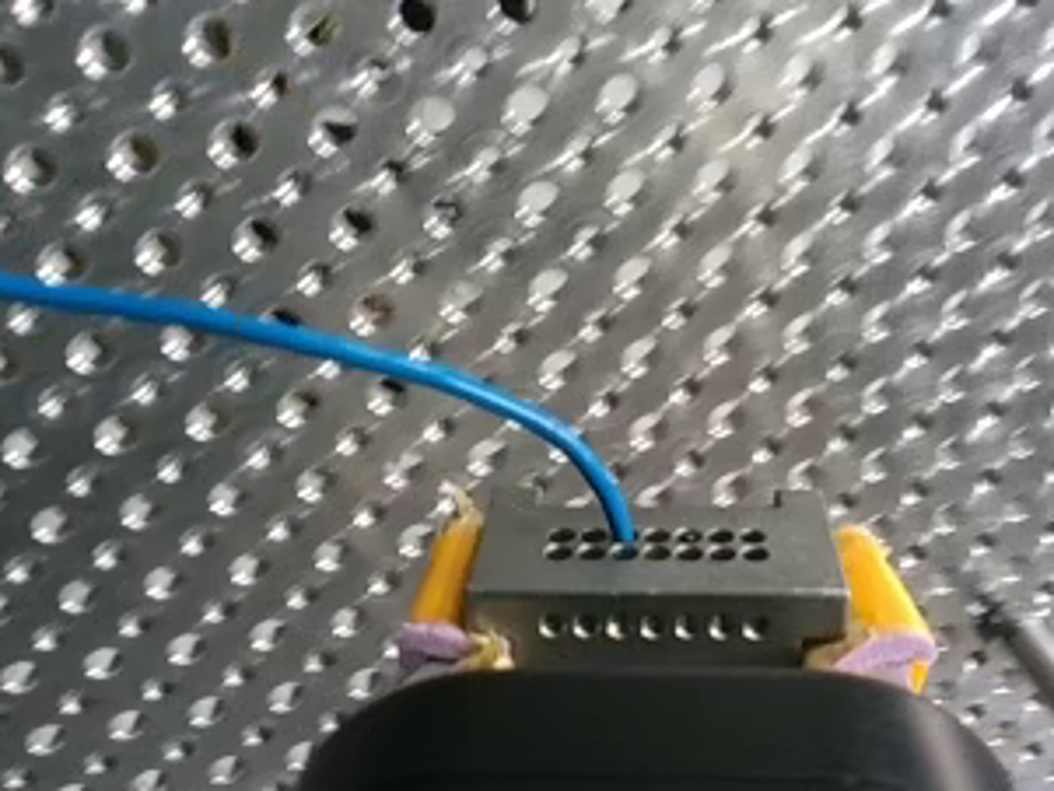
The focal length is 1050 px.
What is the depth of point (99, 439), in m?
0.240
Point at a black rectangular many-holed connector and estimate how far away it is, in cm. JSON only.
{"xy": [709, 593], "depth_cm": 11.4}
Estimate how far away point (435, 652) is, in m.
0.114
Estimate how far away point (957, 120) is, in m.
0.241
